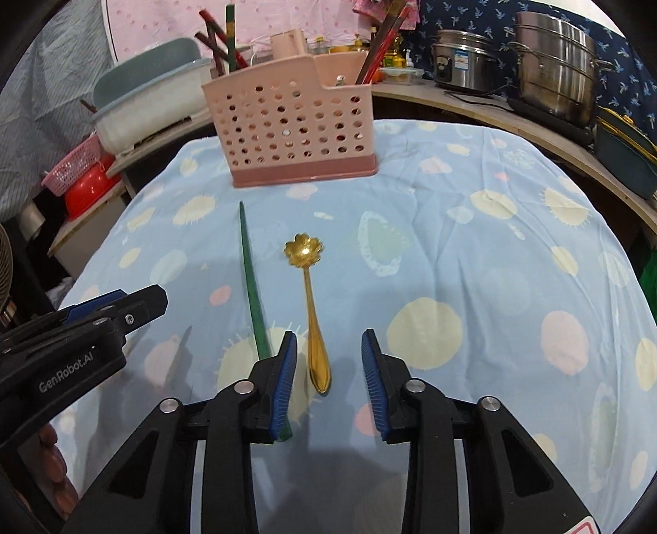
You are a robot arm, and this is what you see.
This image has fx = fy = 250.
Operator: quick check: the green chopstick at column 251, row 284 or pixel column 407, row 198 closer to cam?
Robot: green chopstick at column 251, row 284
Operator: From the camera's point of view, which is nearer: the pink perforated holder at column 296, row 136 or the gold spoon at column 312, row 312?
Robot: gold spoon
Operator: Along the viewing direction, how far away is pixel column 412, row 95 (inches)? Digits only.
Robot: 21.8
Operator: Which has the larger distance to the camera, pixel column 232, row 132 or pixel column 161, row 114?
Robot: pixel column 161, row 114
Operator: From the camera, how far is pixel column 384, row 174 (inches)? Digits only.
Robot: 10.5
